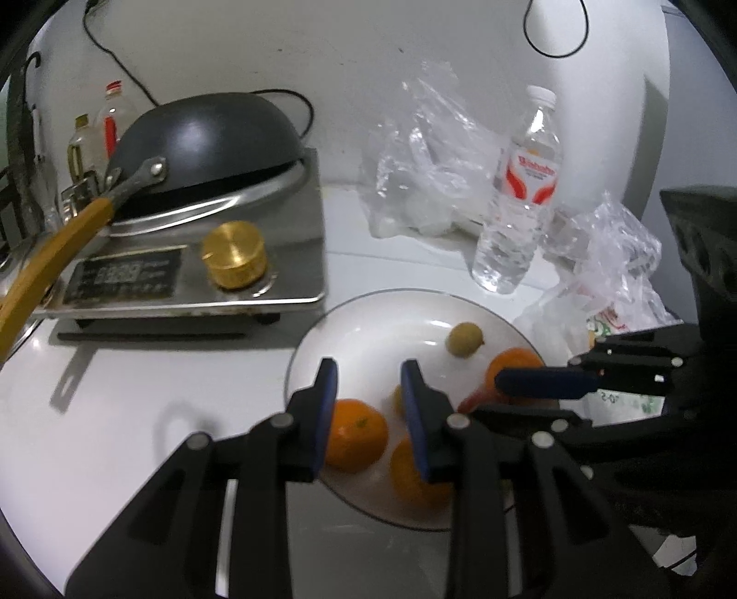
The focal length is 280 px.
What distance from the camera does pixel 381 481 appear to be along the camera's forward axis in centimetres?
12.4

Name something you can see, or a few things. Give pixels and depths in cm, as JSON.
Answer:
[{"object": "orange", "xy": [357, 433], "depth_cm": 12.2}]

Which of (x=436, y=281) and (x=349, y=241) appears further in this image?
(x=349, y=241)

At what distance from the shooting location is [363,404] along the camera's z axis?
0.454 feet

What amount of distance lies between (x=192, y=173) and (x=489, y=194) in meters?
0.31

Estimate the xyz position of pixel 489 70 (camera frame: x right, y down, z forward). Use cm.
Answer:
(25.8, -47.6, 40.5)

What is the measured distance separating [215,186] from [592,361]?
32.3 cm

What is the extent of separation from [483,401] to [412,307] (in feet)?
0.34

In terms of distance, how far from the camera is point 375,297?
0.715ft

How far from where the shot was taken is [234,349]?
8.04 inches

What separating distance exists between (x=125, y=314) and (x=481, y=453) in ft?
0.70

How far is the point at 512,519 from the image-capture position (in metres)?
0.11

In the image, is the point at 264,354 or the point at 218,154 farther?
the point at 218,154

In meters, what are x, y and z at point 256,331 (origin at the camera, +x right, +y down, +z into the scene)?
(-0.091, 0.028, 0.221)

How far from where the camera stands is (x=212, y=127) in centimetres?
22.4

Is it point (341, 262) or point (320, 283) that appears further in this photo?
point (341, 262)

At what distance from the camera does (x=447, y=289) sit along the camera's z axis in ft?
0.95

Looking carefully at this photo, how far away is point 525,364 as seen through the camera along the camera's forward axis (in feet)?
0.51
